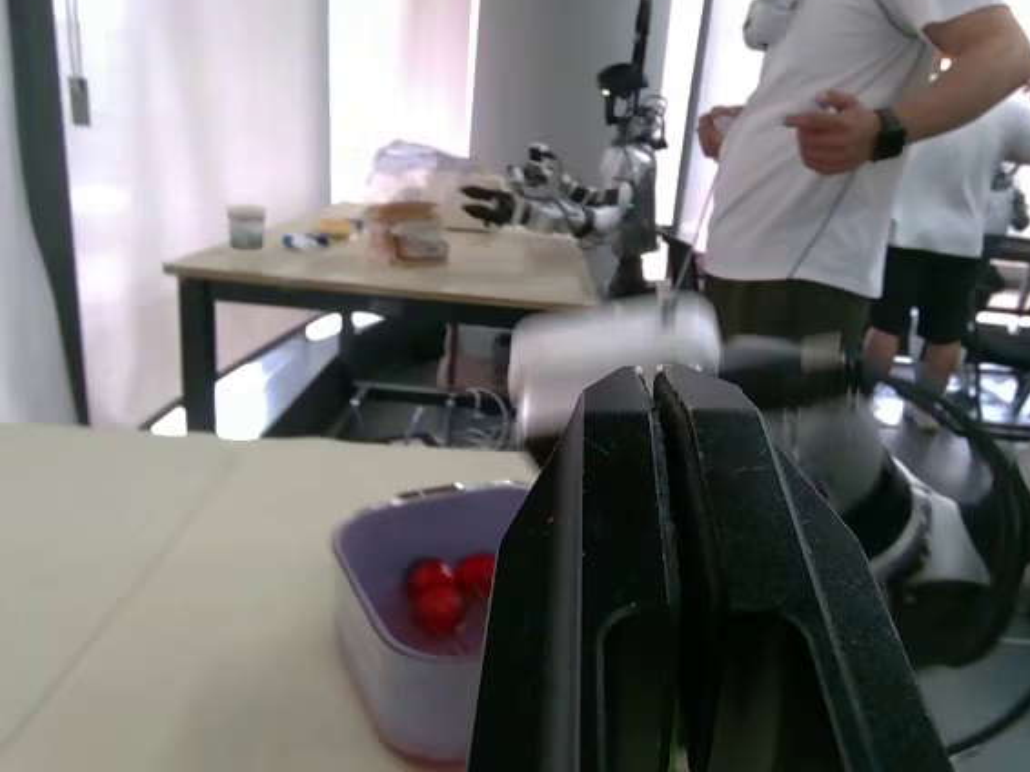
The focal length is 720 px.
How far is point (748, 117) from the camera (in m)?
1.108
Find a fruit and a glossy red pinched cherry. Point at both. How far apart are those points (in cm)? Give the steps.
Fruit: pixel (439, 609), depth ~ 40.6 cm
Glossy red pinched cherry: pixel (430, 572), depth ~ 43.0 cm
Gap across the image ~ 1.7 cm
Depth gap = 43.0 - 40.6 = 2.4 cm
Straight-line distance = sqrt(gap across the image**2 + depth gap**2) = sqrt(1.7**2 + 2.4**2) = 2.9 cm
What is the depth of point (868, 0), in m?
1.001
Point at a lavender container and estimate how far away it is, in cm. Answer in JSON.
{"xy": [414, 680], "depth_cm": 32.5}
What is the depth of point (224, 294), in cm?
125.5
